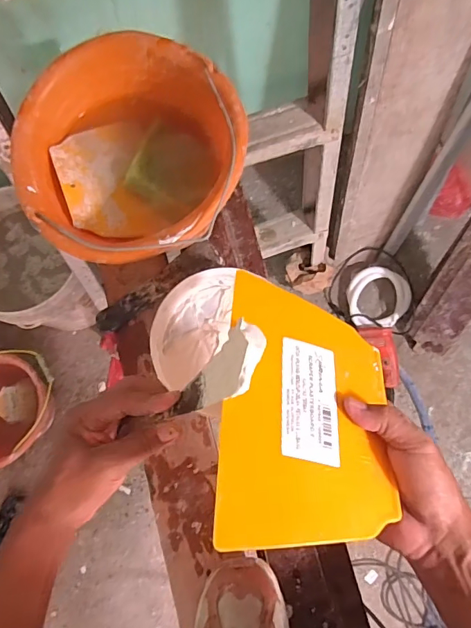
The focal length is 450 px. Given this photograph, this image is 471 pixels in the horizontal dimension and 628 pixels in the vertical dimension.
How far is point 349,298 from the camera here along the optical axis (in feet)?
4.313

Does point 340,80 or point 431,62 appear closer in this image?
point 340,80

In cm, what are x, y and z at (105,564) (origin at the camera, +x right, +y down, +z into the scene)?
(-35.2, 67.8, 121.5)

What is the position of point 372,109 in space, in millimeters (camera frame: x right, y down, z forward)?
(256, -381, 834)

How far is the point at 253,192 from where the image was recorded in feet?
4.647

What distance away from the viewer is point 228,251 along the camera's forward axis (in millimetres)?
619

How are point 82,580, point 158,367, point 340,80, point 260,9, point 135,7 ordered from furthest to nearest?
point 82,580 → point 260,9 → point 135,7 → point 340,80 → point 158,367

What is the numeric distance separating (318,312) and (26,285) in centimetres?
87.3

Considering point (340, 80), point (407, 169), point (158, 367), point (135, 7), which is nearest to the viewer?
point (158, 367)

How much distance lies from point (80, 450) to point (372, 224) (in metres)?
1.023

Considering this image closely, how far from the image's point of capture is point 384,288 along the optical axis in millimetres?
1322

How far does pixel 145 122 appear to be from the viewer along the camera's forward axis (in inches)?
22.27

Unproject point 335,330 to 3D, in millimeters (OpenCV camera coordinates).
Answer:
(92, 15, 412)

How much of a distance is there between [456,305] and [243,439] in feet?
3.040

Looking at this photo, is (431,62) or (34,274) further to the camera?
(34,274)

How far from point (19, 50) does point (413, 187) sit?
0.873 metres

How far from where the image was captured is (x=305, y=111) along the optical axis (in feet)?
2.491

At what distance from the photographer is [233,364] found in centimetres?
33.2

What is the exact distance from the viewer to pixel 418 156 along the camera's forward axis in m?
1.011

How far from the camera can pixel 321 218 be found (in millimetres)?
986

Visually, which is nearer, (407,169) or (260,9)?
(260,9)

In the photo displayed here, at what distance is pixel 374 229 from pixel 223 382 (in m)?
0.998

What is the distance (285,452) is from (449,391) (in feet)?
3.662
